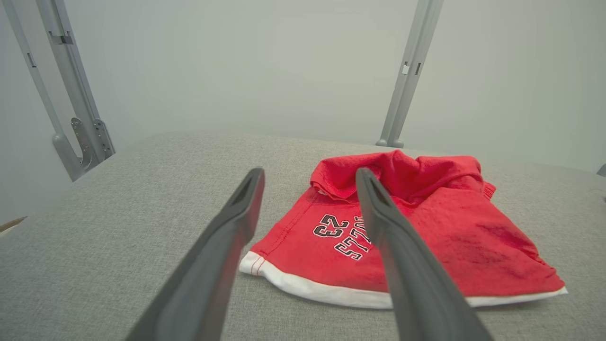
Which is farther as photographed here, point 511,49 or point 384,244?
point 511,49

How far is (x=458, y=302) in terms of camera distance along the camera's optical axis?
5.5 cm

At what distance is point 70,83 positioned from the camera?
1.988 feet

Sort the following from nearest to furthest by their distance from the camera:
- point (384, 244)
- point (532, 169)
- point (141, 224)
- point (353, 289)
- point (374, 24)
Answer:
point (384, 244) < point (353, 289) < point (141, 224) < point (532, 169) < point (374, 24)

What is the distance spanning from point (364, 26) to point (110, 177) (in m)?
0.656

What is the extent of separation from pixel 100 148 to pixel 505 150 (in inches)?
54.94

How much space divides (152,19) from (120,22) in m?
0.083

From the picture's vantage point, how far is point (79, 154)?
0.659m

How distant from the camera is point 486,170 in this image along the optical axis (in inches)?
16.06

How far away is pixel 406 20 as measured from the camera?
24.16 inches

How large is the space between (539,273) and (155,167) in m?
0.440

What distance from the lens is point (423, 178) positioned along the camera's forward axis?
10.35 inches

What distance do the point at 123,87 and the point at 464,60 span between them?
1.000 meters

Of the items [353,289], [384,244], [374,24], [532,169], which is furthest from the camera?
[374,24]

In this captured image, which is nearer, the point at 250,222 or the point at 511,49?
the point at 250,222

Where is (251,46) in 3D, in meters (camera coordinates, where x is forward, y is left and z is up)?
(0.620, 0.142, 0.318)

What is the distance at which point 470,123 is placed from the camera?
2.509 ft

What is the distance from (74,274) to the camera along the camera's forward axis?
0.611 ft

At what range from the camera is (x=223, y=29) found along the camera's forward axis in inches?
23.34

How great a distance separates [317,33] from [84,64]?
2.126ft

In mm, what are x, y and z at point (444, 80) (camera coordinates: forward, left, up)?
(696, -429, 256)

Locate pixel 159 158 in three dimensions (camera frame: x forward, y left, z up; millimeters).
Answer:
(347, 220, 8)

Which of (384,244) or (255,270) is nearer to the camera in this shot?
(384,244)
